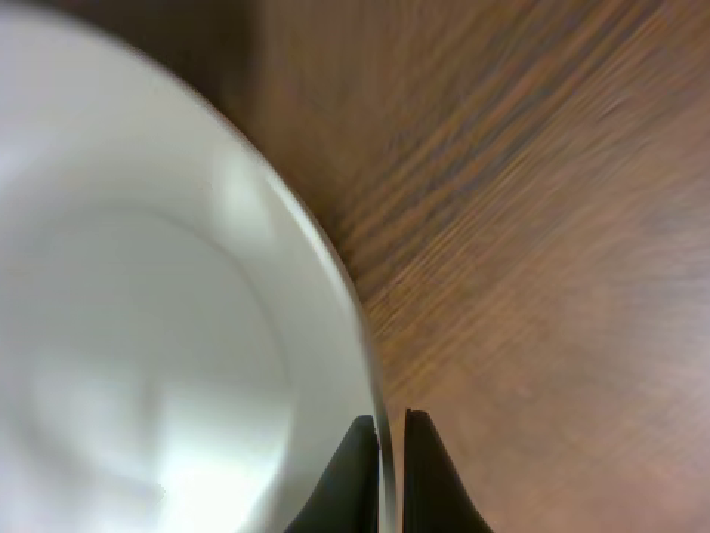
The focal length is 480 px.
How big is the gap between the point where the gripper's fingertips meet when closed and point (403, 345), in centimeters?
4.9

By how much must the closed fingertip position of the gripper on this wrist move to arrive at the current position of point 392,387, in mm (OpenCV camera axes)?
(7, 2, 49)

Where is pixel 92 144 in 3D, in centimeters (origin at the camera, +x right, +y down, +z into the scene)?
(-8.0, -3.7, 14.9)

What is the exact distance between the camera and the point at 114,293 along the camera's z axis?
6.41 inches

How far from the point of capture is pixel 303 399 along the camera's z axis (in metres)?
0.146

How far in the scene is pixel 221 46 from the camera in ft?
0.480

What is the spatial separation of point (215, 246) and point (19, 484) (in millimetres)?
119

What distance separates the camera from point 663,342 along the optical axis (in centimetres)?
12.1

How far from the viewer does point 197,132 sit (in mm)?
139

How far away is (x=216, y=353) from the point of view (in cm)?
15.5

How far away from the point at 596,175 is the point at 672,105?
2.4cm

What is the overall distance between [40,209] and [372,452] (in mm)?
143

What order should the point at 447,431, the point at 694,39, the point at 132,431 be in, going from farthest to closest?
the point at 132,431
the point at 447,431
the point at 694,39

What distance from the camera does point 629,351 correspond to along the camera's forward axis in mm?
124

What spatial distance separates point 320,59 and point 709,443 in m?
0.149

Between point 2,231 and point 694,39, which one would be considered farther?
point 2,231

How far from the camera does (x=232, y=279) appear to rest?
150mm

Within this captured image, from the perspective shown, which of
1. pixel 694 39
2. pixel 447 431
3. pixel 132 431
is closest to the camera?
pixel 694 39

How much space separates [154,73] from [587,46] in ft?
0.402

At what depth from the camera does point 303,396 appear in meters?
0.146

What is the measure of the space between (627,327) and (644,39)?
73mm

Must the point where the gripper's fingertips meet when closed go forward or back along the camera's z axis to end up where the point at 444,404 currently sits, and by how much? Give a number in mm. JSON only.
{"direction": "forward", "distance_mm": 45}

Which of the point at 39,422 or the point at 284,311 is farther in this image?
the point at 39,422

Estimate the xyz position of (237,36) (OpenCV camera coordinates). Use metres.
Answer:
(-0.035, -0.069, 0.144)

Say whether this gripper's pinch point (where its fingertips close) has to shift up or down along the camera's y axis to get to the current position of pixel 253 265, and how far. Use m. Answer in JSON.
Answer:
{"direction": "up", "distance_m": 0.035}

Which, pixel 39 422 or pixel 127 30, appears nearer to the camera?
pixel 127 30

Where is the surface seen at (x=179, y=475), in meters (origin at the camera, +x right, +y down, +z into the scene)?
(-0.059, 0.070, 0.164)
